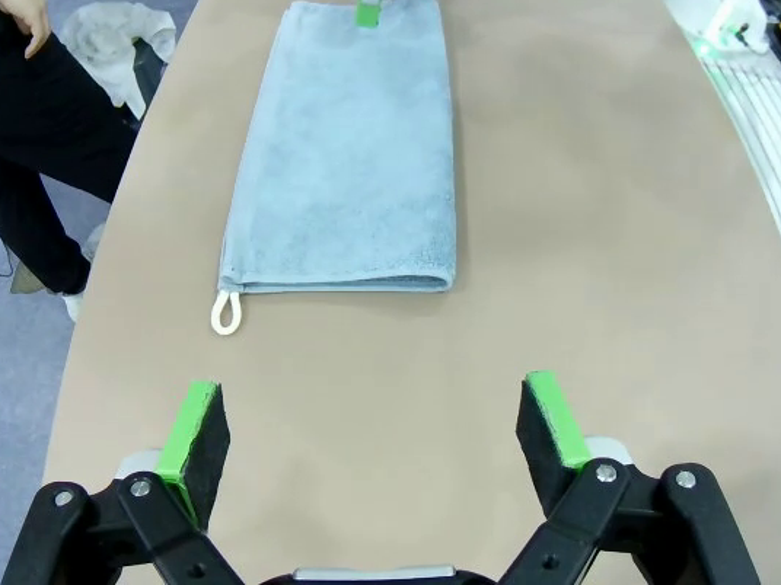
The towel at [343, 207] — how wide is it in reality? (in centimeters) Leave out the unit. Answer: 17.6
Where along the depth axis is the white cloth at [101, 32], counting from the camera? (in centimeters) Leave out the unit. Answer: 119.9
What's the depth of the towel at [343, 207] in this frame? (in centimeters) Leave out the unit. Answer: 40.6
